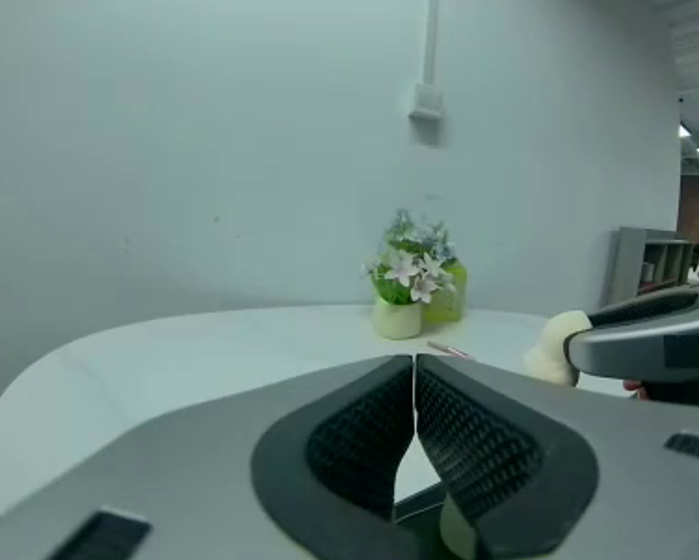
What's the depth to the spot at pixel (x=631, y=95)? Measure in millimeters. I'd estimate 754 millimeters.
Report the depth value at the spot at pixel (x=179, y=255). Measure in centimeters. 71.2 centimeters.
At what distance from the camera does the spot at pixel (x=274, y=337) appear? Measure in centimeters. Somewhere near 62.7 centimeters.
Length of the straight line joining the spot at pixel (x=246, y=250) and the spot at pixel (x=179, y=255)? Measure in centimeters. 18.0 centimeters or so.
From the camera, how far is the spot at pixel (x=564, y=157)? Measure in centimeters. Roughly 79.2 centimeters.
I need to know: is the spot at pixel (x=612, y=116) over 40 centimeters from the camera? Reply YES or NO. YES
